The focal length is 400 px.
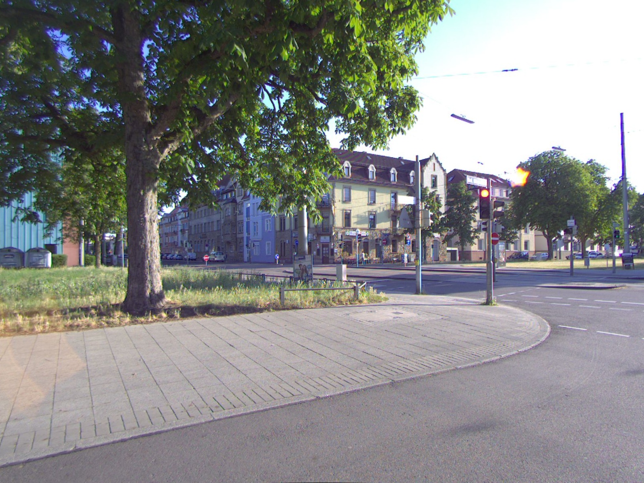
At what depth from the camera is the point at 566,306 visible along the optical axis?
10.2 metres

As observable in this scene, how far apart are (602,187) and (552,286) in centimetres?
6231

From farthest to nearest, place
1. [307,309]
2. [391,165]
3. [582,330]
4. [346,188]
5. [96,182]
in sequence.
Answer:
[391,165] > [346,188] > [96,182] > [307,309] > [582,330]

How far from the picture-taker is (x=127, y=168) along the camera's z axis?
7606 millimetres

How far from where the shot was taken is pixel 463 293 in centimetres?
1375

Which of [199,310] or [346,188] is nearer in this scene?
[199,310]

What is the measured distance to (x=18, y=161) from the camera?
10702 millimetres

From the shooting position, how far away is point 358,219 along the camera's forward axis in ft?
191

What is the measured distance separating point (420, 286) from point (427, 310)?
777 centimetres

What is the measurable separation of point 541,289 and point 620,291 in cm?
232

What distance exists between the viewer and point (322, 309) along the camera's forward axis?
27.6 feet

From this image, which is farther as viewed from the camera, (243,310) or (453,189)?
(453,189)

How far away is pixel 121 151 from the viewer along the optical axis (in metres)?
7.57

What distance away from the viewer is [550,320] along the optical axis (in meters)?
8.16

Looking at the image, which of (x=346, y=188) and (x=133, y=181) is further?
(x=346, y=188)

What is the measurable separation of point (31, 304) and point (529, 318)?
33.3 feet

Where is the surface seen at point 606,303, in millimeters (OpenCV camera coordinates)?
(7800, 1626, 10809)

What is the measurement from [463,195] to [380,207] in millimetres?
13998

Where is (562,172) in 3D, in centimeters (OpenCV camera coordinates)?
(3514, -966, 5787)

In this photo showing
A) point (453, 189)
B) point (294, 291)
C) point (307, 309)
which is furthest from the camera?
point (453, 189)

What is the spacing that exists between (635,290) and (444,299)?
7365mm

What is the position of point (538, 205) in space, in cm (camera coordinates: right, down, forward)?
(3168, -510, 5791)

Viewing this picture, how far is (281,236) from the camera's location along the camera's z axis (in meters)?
63.9
